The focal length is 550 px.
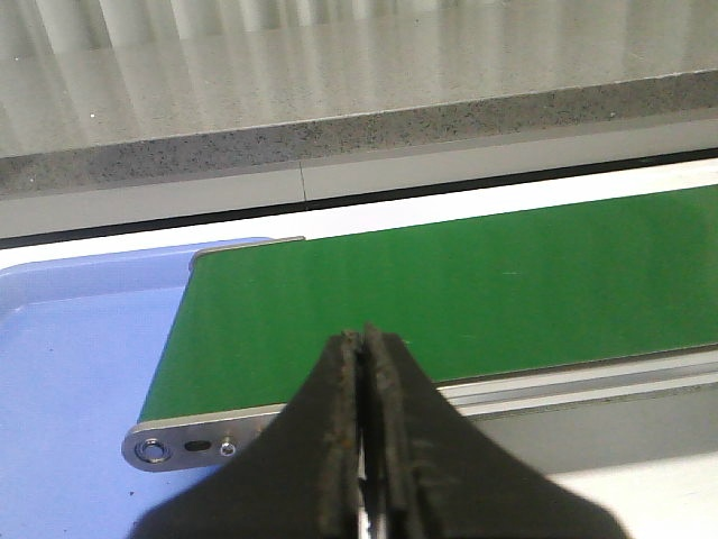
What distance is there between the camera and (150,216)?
565mm

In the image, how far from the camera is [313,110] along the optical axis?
1.789 ft

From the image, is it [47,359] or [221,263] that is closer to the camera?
[221,263]

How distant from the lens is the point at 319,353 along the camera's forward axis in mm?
276

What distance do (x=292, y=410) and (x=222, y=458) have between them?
18.2 cm

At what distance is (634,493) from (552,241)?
14.2 centimetres

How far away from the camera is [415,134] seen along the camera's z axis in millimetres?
532

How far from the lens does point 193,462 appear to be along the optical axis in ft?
0.814

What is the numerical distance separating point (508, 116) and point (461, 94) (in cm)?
5.0

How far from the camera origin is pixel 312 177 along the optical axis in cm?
55.5

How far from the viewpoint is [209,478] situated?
0.221 feet

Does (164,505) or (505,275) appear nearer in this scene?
(164,505)

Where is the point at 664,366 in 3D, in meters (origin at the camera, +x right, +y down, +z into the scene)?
(0.139, 0.055, 0.253)

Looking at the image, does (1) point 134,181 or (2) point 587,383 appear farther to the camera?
(1) point 134,181

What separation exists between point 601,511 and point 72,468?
328mm

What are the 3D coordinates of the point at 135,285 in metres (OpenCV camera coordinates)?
(-0.186, 0.034, 0.458)

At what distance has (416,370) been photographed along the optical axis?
0.099m

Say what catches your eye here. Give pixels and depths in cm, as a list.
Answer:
- shallow pale-blue plastic tray (67, 359): 39.3 cm
